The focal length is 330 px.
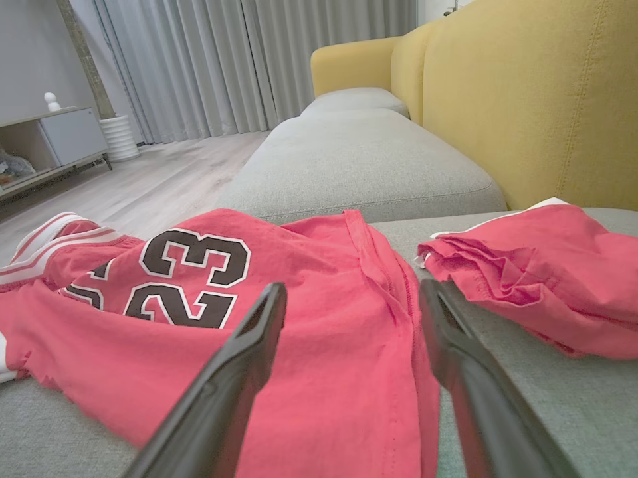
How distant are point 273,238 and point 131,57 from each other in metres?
4.11

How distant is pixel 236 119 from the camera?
365.1 cm

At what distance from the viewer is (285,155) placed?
78.3 centimetres

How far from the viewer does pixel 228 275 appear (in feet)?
0.87

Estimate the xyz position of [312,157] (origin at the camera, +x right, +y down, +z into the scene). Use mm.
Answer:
(-14, -176, 730)

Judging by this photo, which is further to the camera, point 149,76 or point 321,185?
point 149,76

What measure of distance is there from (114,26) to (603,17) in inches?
164.48

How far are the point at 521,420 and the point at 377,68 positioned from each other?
9.246 feet

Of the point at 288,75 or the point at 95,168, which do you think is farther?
the point at 288,75

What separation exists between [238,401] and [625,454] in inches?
6.95

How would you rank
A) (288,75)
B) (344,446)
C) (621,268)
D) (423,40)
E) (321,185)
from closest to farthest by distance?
(344,446)
(621,268)
(321,185)
(423,40)
(288,75)

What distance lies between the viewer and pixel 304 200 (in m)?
0.58

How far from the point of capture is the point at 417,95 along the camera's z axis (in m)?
1.52

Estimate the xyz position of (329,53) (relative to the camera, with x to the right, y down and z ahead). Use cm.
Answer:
(8.9, -142.5, 261.3)

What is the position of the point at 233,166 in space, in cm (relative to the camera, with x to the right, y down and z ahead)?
(-59.6, -50.8, 240.8)

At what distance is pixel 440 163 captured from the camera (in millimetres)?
628

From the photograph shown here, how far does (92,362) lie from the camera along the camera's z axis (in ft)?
0.68

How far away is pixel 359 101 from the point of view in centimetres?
180.8

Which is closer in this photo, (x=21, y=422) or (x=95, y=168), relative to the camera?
(x=21, y=422)

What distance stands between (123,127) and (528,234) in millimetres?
3518

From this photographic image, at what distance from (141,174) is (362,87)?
1784mm

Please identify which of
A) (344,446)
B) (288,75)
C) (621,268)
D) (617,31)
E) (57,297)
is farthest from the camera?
(288,75)

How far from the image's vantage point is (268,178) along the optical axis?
667 millimetres
